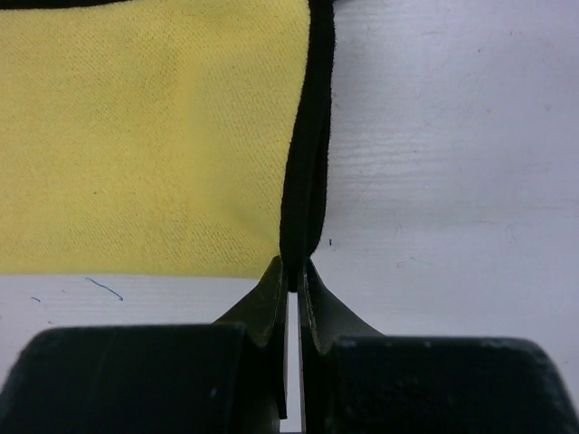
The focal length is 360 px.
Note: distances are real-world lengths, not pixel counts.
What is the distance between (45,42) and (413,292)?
225mm

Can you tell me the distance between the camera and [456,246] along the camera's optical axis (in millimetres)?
199

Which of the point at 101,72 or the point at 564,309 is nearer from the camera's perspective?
the point at 101,72

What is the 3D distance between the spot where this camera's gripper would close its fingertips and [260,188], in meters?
0.046

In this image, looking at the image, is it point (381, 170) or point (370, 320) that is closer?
point (381, 170)

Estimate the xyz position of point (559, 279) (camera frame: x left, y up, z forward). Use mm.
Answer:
(-157, -34, 210)

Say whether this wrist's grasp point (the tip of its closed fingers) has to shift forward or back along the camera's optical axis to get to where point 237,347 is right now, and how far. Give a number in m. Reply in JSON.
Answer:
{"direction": "back", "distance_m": 0.114}

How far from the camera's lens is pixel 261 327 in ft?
0.253

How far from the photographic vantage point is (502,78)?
16.1cm

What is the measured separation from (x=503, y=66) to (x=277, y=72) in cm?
10.2

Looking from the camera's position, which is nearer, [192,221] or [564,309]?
[192,221]

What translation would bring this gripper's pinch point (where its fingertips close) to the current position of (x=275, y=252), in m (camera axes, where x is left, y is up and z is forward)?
(0.010, 0.002, 0.040)

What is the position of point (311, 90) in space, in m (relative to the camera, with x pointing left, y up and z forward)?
(-0.007, 0.059, 0.160)

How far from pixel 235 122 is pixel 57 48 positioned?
84mm

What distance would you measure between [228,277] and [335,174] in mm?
84

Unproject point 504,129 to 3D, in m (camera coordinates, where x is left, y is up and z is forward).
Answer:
(-0.101, 0.045, 0.172)

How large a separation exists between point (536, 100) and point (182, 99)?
6.55 inches

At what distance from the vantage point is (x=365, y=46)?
0.511 ft

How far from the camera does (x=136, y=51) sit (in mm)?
156

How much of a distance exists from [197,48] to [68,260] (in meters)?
0.139

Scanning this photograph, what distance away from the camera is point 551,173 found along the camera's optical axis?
0.594 ft

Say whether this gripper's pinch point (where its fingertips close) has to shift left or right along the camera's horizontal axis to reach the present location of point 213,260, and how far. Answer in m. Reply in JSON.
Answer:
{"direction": "left", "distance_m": 0.044}

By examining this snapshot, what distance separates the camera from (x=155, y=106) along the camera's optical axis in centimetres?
16.6

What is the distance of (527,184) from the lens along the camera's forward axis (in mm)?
184

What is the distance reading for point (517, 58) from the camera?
6.22 inches
